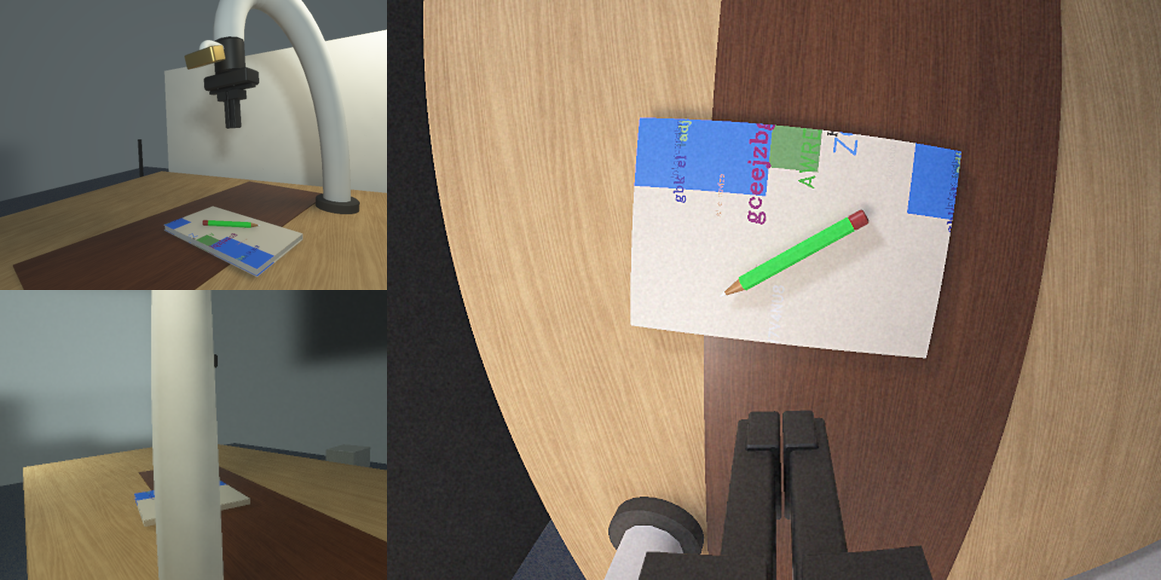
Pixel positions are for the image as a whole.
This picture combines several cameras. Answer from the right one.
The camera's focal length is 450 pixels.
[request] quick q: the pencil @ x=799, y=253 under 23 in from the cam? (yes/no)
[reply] Yes
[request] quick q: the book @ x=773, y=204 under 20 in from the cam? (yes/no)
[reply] Yes
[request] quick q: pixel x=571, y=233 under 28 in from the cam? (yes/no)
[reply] Yes
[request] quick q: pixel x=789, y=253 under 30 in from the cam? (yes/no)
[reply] Yes
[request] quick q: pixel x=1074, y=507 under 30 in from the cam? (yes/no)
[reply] Yes
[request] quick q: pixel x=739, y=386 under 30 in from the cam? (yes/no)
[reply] Yes
